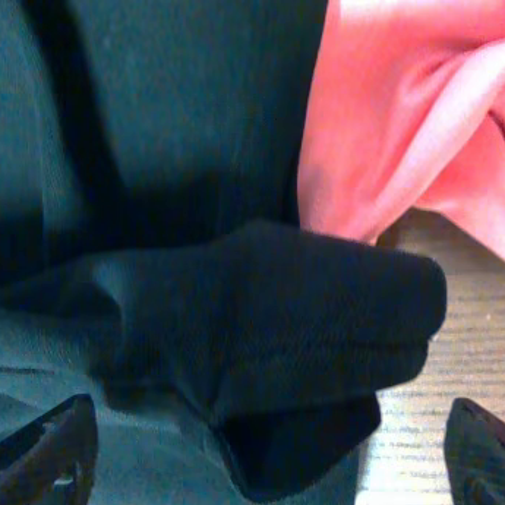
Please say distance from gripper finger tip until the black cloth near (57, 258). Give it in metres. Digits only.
0.090
